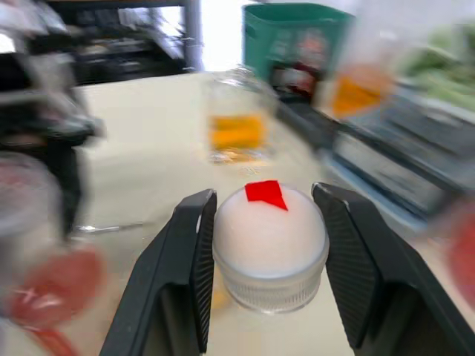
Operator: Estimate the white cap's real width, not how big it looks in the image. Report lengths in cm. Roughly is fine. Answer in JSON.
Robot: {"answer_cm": 3}
